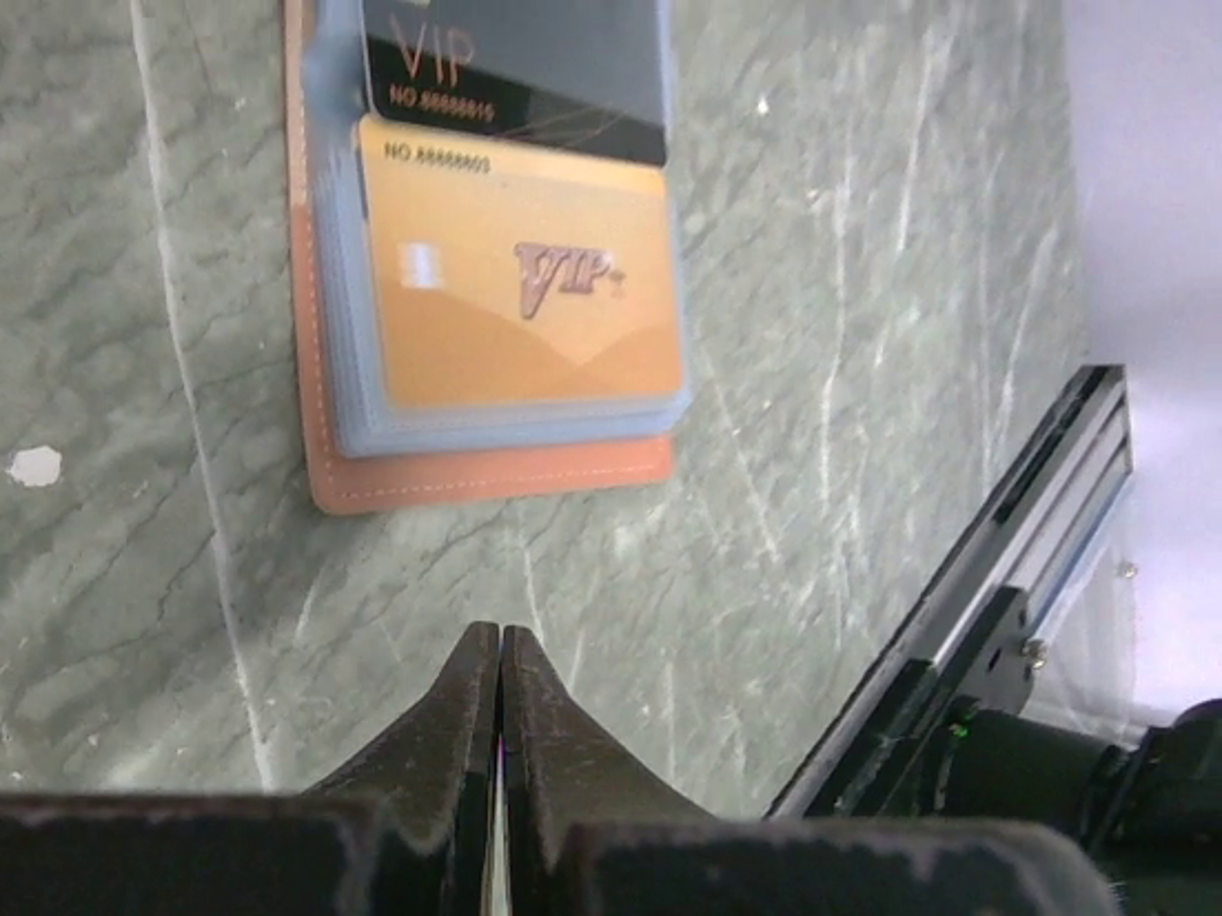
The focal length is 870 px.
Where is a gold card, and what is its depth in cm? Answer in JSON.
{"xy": [524, 260], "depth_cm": 18.3}
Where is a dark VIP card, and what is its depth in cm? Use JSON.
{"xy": [564, 76], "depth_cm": 18.8}
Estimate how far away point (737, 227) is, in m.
0.25
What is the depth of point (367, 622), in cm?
18.6
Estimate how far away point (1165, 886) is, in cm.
28.7
